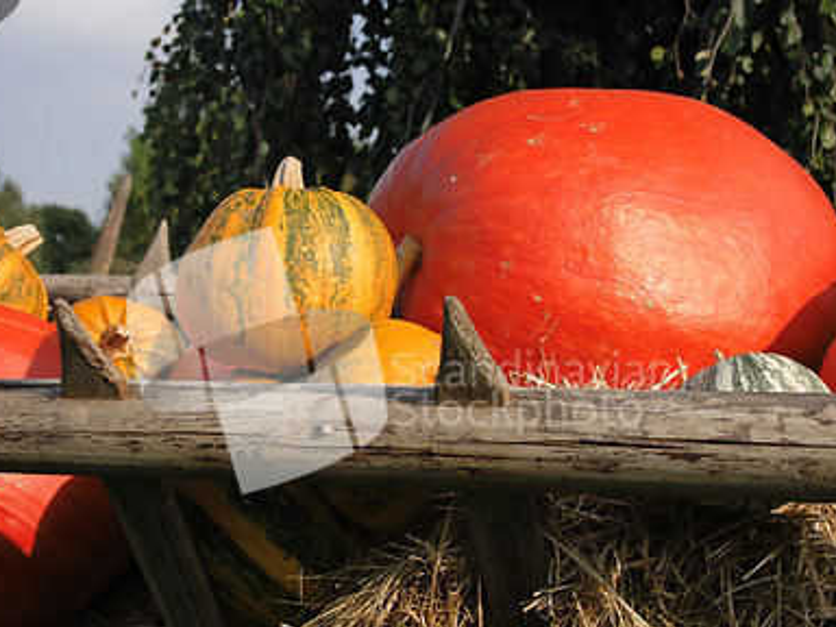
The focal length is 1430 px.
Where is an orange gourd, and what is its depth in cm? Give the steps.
Position in the image: (131, 336)
Edges: (79, 301), (175, 362)
Size in the image = √((175 - 79)² + (362 - 301)²) = 114 px
True size ≈ 11.4 cm
Depth = focal length · true size / size in the image = 1430 · 11.4 / 114 = 143.0 cm
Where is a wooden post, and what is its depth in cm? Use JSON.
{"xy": [160, 541], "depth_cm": 112.5}
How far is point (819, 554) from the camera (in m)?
1.07
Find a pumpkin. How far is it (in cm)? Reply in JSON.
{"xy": [615, 234], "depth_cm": 128.0}
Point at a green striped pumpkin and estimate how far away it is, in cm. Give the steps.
Position in the image: (284, 275)
Edges: (177, 318), (386, 231)
Size in the image = √((386 - 177)² + (318 - 231)²) = 226 px
True size ≈ 19.0 cm
Depth = focal length · true size / size in the image = 1430 · 19.0 / 226 = 120.2 cm
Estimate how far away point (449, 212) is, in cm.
135.6
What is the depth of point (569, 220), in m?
1.29
